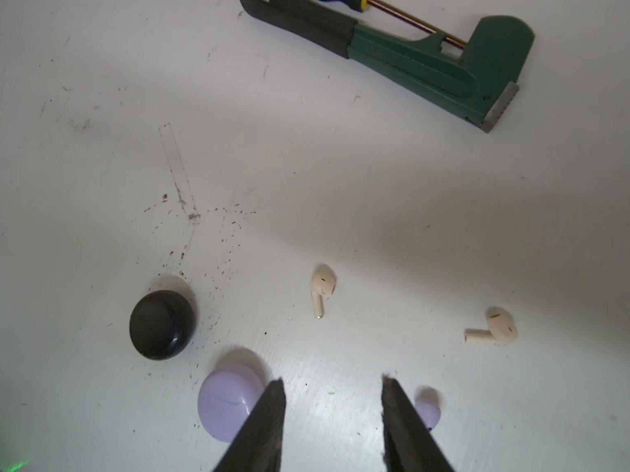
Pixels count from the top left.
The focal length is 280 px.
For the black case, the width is 5 cm.
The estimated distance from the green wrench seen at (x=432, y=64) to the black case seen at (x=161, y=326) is 26 cm.
